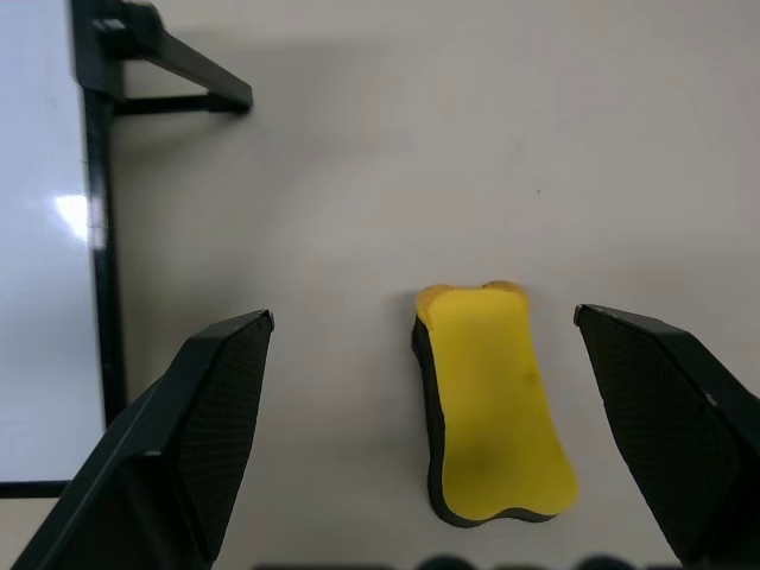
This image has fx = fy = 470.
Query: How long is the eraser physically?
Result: about 7.2cm
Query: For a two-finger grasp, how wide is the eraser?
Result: about 3.9cm
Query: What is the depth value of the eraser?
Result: about 14.7cm
